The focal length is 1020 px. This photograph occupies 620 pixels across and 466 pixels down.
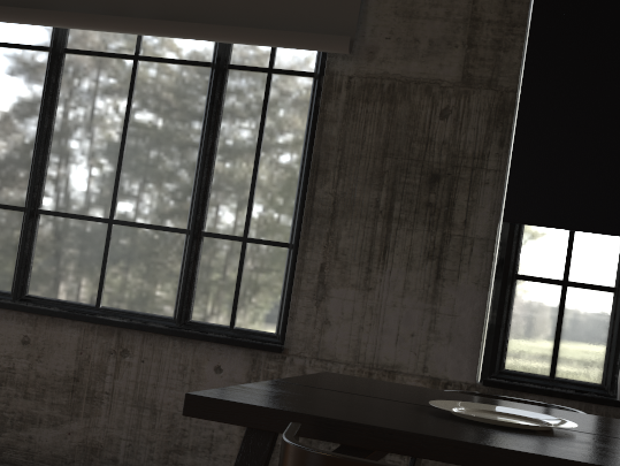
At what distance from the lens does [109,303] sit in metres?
6.41

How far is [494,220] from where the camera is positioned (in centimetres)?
568

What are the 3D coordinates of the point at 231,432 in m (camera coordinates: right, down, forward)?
(-0.46, 1.17, 6.00)

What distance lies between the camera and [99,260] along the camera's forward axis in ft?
21.2

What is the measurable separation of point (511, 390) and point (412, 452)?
2.83 metres

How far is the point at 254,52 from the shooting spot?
20.6 feet

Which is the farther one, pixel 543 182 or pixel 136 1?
pixel 136 1

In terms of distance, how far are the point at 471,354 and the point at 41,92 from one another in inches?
126

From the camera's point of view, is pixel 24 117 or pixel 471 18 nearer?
pixel 471 18

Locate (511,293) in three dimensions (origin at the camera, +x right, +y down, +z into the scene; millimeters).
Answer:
(1140, 345, 5705)

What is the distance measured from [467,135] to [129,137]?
2.14m

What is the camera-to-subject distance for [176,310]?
20.5 ft

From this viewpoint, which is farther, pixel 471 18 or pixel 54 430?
pixel 54 430

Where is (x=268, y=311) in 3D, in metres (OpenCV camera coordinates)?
(-0.24, 0.47, 6.11)

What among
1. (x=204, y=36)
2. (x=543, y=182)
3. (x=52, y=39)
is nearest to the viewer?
(x=543, y=182)

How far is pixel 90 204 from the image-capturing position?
6.50m

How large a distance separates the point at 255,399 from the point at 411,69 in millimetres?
3199

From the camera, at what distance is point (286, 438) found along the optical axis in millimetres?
2534

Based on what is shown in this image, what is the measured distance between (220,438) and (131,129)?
2.00 m

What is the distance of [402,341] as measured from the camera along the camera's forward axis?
5768 millimetres

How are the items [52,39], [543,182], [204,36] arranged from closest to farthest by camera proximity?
[543,182]
[204,36]
[52,39]

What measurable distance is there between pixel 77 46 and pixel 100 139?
0.63 meters

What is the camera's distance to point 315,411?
3.07 m
